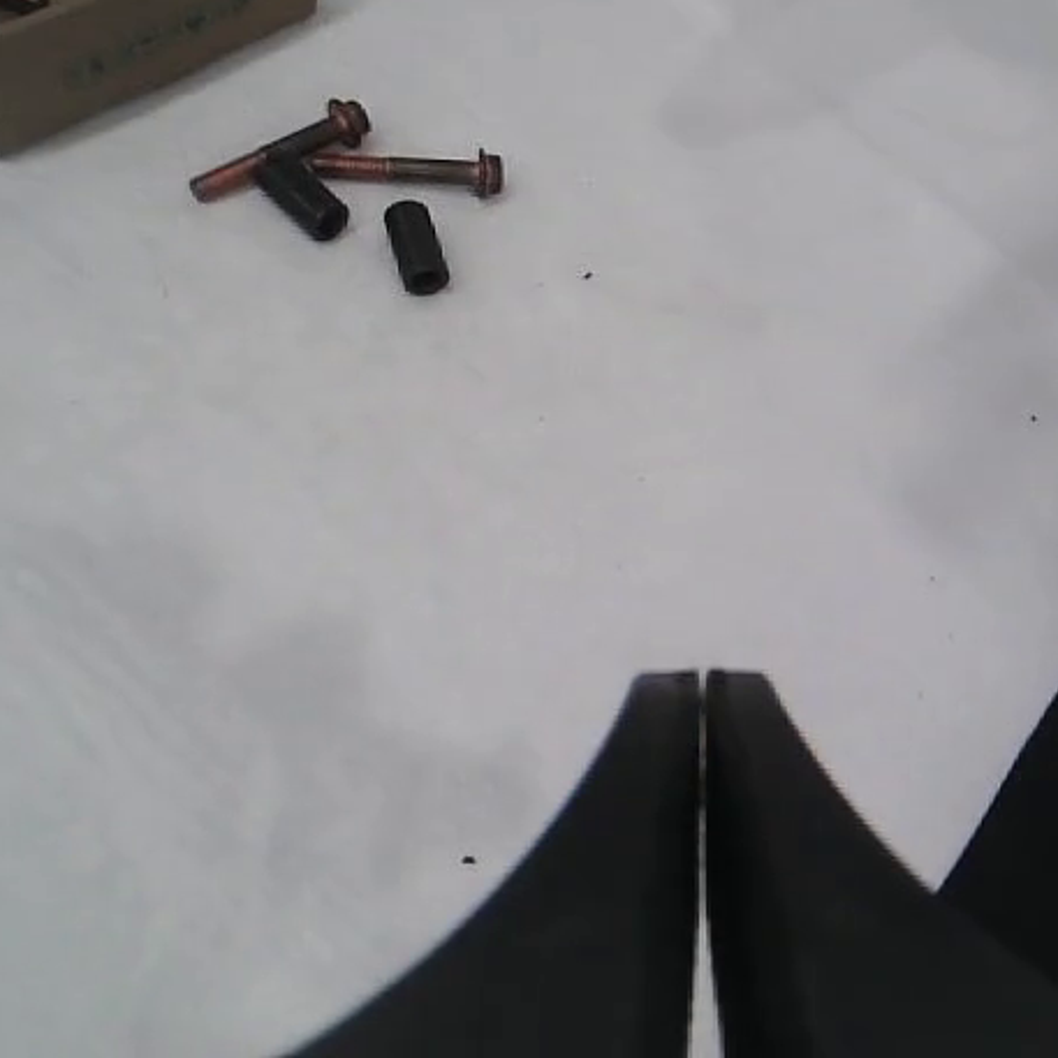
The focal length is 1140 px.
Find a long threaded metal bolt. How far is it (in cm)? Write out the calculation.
Position in the image: (480, 177)
Edges: (318, 174), (503, 174)
Size in pixels = 503 − 318 = 185 px
True size ≈ 7.4 cm
Distance = focal length × true size ÷ size in pixels = 1140 × 7.4 ÷ 185 = 45.6 cm
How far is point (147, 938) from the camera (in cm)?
31.8
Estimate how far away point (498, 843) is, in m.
0.355
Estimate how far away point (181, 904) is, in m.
0.324
